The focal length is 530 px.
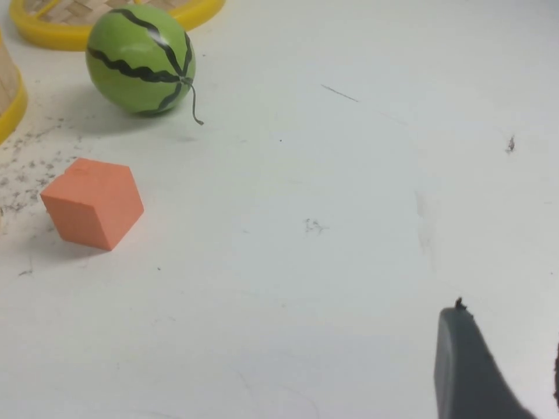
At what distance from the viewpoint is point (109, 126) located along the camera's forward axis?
40.7cm

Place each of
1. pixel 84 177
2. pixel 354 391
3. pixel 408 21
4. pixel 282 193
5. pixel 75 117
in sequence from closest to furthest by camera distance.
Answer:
pixel 354 391
pixel 84 177
pixel 282 193
pixel 75 117
pixel 408 21

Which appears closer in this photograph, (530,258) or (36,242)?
(530,258)

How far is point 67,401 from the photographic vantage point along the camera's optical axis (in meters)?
0.241

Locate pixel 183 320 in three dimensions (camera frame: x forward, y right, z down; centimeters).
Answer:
(26.8, -4.8, 5.6)

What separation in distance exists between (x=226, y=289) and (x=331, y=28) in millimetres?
323

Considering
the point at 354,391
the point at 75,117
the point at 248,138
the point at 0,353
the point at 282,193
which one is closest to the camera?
the point at 354,391

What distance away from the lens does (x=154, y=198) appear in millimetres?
341

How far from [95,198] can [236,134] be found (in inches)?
4.95

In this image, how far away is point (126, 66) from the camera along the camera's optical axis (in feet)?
1.199

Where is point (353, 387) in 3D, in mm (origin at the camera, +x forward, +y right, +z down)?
(231, 33, 79)

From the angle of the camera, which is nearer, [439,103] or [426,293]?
[426,293]

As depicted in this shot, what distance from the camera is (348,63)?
452 mm

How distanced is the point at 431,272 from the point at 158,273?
0.147 m

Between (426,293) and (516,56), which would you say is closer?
(426,293)

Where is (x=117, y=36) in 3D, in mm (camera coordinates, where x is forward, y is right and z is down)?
(365, -108, -116)

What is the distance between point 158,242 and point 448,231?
167 mm

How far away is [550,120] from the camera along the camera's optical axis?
0.367 metres

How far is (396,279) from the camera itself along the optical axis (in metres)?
0.274

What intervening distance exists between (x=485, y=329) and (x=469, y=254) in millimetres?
48

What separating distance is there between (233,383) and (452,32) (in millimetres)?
384

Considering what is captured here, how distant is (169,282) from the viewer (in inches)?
11.29

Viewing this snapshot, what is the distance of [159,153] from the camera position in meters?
0.377
